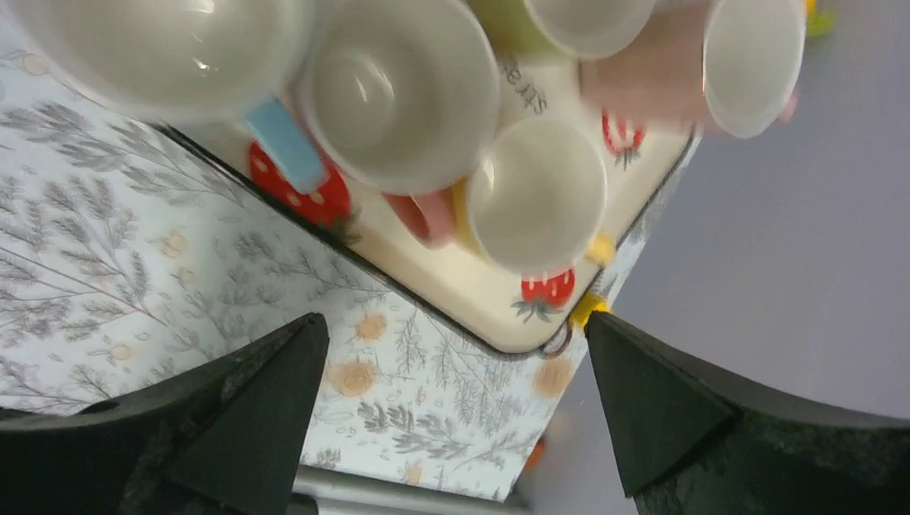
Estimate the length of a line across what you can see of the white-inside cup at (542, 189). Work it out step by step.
True size: about 8.2 cm
Opposite edges: (499, 265), (578, 127)
Apparent size = sqrt((578 - 499)^2 + (265 - 127)^2) = 159 px
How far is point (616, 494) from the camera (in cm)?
38.1
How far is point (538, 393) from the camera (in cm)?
40.2
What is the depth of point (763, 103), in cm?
26.6
